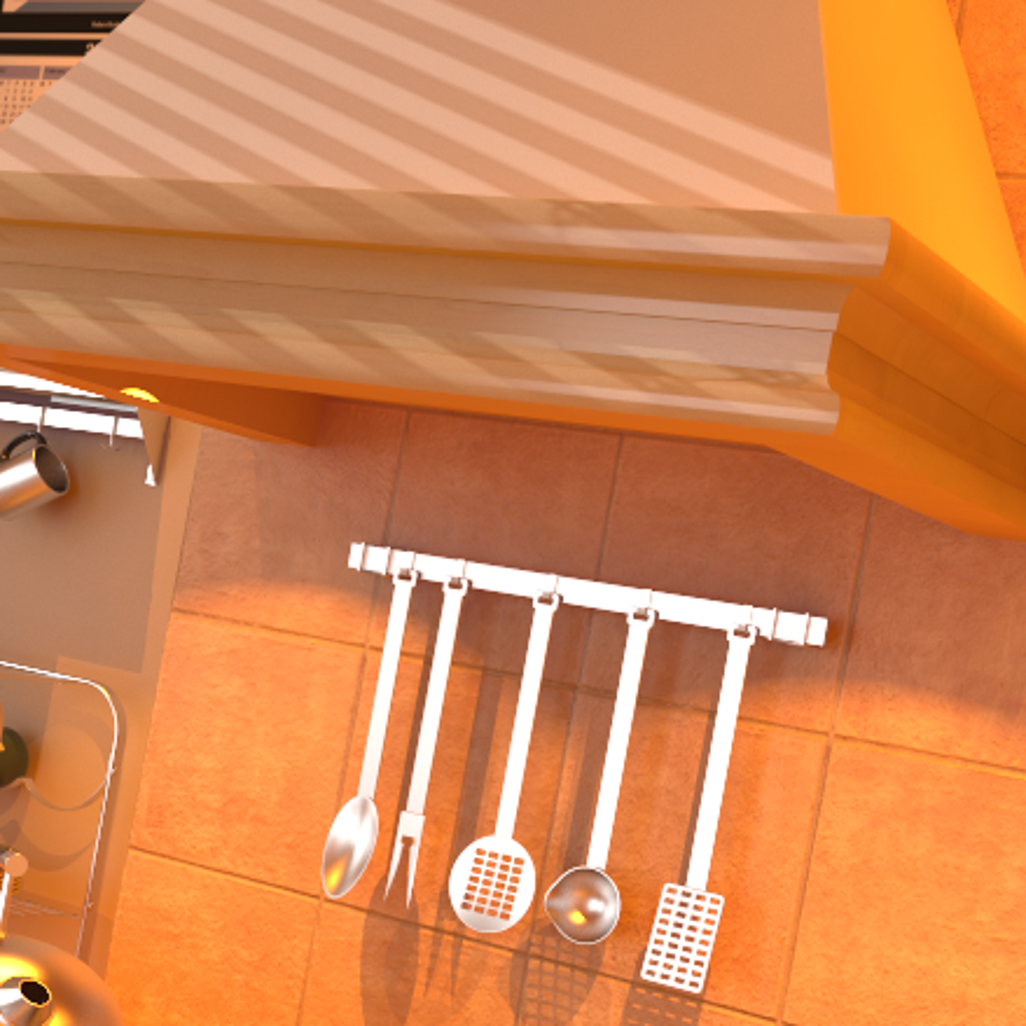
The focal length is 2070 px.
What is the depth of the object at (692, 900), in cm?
181.5
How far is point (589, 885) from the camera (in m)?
1.86
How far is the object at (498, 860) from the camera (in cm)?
191.8
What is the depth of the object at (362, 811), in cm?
199.4
